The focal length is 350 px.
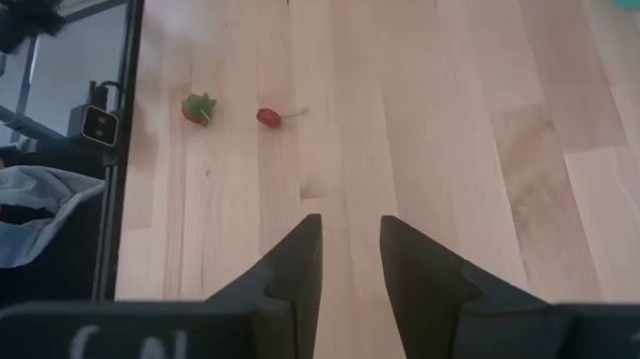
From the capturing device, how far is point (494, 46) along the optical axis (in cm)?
32.6

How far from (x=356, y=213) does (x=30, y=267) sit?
62.7 centimetres

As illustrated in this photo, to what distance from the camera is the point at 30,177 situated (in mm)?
652

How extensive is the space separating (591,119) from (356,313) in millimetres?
258

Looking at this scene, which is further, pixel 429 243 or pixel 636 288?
pixel 636 288

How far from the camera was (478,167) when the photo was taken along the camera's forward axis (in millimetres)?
304

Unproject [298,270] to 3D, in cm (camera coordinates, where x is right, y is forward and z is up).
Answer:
(-0.4, 6.8, -1.8)

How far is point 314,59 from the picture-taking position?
1.268ft

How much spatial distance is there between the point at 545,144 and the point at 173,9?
48.8cm

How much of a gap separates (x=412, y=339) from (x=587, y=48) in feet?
1.120

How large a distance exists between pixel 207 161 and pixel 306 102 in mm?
133

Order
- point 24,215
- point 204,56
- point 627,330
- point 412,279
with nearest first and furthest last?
point 627,330, point 412,279, point 204,56, point 24,215

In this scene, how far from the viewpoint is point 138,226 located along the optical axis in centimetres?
40.7

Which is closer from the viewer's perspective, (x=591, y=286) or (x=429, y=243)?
(x=429, y=243)

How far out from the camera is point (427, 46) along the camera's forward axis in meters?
0.348

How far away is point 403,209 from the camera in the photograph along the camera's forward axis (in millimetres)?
316

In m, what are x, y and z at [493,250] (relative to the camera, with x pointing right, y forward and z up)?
(0.144, 0.285, -0.059)

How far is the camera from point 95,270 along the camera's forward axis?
1.336ft

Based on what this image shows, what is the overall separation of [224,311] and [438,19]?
1.264 feet

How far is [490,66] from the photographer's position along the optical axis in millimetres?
323

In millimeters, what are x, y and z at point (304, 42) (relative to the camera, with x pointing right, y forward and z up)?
(-18, 396, 158)

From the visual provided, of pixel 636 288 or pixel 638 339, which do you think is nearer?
pixel 638 339

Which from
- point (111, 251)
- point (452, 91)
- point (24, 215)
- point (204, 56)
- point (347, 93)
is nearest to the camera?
point (452, 91)
